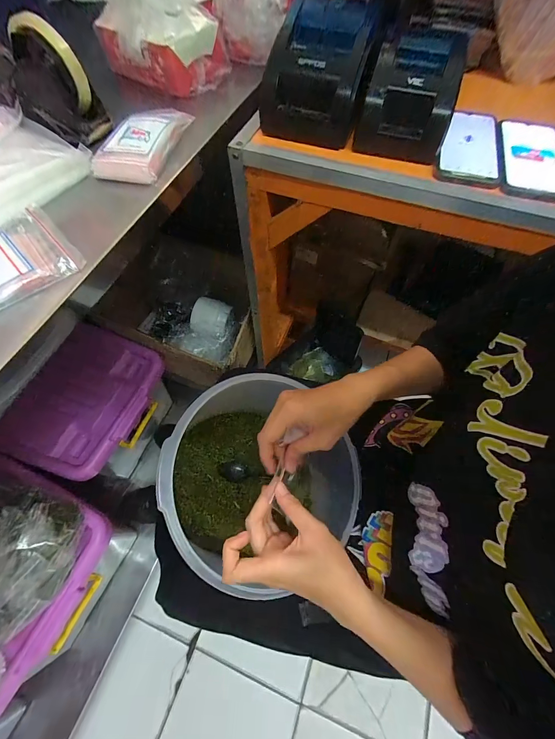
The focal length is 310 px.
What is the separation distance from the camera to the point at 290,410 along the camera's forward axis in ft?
0.98

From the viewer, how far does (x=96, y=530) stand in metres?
0.63

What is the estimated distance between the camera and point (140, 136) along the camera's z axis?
39.0 cm

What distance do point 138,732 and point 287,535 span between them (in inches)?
38.14

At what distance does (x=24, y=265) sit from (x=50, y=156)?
157mm

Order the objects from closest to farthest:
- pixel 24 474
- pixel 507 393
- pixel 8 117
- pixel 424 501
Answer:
pixel 507 393 < pixel 424 501 < pixel 8 117 < pixel 24 474

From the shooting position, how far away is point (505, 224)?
388mm

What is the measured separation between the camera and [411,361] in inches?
14.24

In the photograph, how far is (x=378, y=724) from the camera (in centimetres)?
76.5

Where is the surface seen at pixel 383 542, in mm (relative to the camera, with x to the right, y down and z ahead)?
(142, 231, 410)

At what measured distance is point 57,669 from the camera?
0.73 m

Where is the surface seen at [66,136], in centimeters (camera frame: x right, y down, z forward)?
(-29.3, -32.4, 42.7)

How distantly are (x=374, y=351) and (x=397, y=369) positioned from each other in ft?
2.65

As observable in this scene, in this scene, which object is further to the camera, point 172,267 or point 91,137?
point 172,267

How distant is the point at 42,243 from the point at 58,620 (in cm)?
65.7

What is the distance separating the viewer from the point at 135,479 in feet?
3.11

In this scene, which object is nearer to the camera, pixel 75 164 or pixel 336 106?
pixel 75 164

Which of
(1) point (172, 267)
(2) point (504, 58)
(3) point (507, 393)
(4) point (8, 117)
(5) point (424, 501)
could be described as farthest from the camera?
(1) point (172, 267)

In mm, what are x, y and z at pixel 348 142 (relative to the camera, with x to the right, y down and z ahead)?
(98, -313, 422)

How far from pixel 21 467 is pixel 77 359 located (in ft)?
0.86

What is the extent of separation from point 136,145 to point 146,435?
2.665ft

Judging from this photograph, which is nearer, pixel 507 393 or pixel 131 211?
pixel 507 393

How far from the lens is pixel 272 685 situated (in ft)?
2.59
